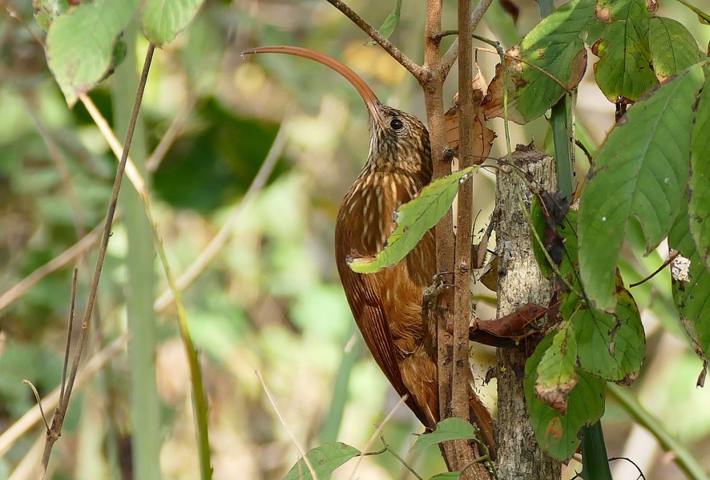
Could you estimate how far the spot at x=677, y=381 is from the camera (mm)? about 754 mm
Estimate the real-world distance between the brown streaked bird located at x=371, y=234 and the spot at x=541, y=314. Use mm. about 171 mm
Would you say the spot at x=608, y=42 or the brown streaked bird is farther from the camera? the brown streaked bird
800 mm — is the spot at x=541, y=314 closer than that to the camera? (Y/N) Y
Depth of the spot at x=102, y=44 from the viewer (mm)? about 335 mm
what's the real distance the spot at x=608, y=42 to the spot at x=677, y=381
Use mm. about 392 mm
